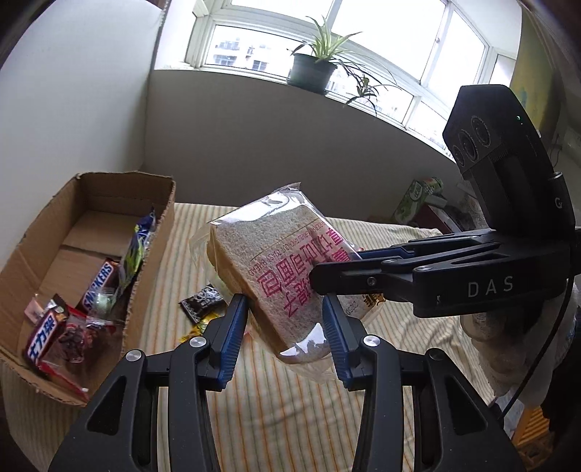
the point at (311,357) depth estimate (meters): 0.107
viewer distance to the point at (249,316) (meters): 0.122
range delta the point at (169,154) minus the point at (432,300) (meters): 0.554
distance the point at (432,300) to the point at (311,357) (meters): 0.070
